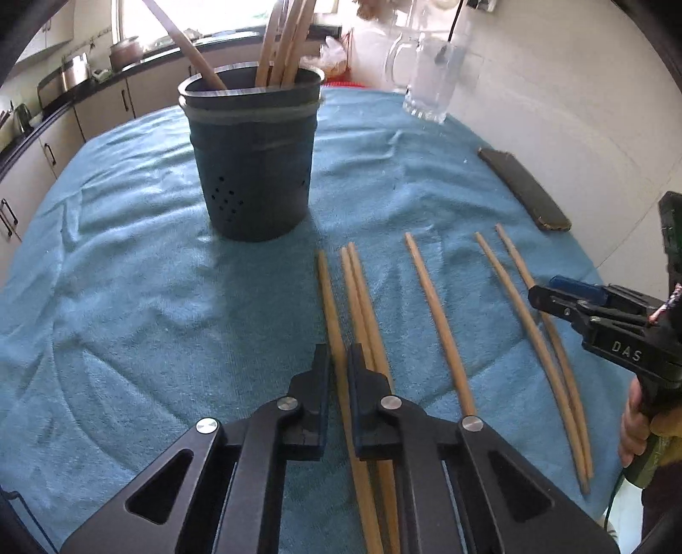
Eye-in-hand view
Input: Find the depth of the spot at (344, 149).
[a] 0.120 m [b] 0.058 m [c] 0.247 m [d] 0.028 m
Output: c
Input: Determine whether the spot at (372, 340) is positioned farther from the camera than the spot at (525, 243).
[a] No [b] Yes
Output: a
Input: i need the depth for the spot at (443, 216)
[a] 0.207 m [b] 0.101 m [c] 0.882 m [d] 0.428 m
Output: a
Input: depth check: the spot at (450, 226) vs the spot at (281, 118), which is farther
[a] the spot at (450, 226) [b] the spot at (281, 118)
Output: a
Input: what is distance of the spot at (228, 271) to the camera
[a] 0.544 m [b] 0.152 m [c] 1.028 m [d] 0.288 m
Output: b
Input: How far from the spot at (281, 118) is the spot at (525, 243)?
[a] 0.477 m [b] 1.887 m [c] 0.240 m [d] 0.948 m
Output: c
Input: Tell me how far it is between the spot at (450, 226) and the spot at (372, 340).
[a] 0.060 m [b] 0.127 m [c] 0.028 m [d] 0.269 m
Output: b
